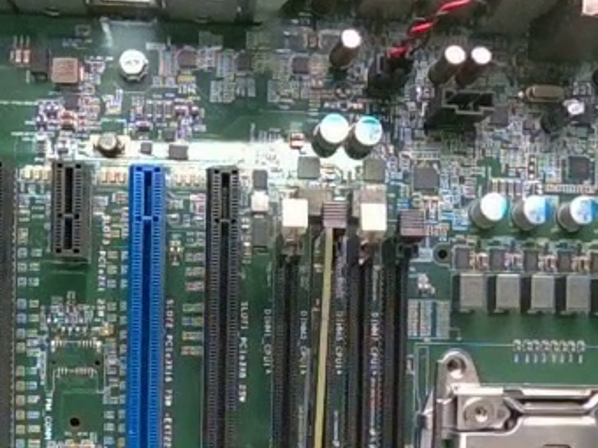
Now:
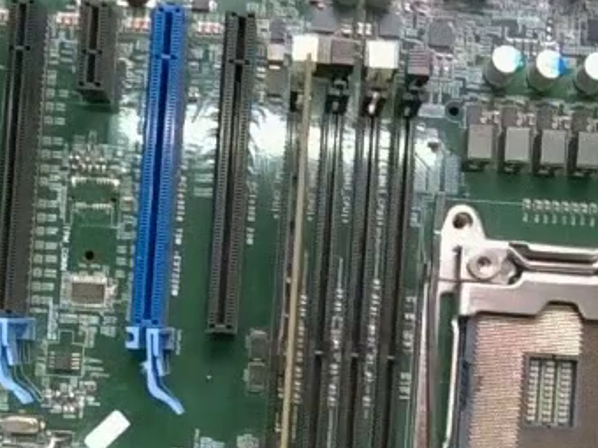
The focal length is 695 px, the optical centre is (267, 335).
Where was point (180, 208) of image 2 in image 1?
[168, 368]
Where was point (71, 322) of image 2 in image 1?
out of view
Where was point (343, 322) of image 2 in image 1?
out of view
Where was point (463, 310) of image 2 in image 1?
out of view
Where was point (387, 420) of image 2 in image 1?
out of view
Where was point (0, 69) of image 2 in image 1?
out of view
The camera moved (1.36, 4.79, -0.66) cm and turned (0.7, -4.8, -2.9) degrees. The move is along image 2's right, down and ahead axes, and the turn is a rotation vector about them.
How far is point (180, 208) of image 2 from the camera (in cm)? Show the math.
Match in image 1: (168, 368)
Lens distortion: small
Without the rotation = (168, 368) rotated by (-0.7, 4.8, 2.9) degrees = (225, 373)
Parallax in y = 373 - 208 = 165 px
Pixels from centre = 373 - 335 = 38 px
Depth = (focal length · move down - pixels from centre · move ahead) / parallax = (695 · 4.79 - 38 · (-0.66)) / 165 = (3329.05 - (-25.08)) / 165 = 3354.13 / 165 = 20.3 cm
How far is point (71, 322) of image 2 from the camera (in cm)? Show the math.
Match in image 1: out of view, so can't triangulate
Estimated depth ≈ 20.2 cm
